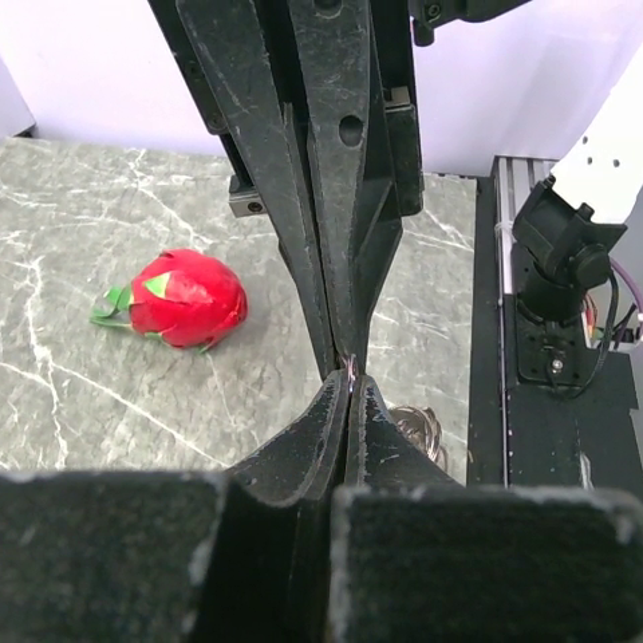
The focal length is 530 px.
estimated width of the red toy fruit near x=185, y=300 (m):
0.104
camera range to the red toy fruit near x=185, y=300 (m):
0.466
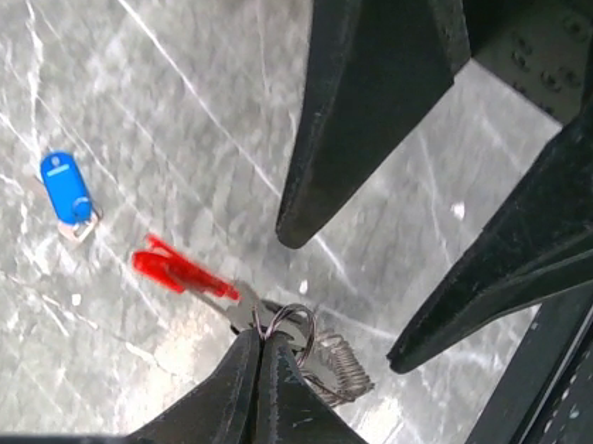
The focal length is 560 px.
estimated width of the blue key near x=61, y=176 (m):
0.024
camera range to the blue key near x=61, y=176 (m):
0.344
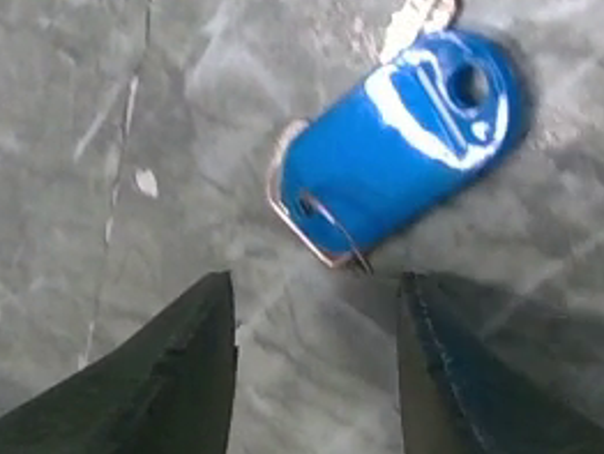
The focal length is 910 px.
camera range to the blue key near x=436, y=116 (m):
0.133
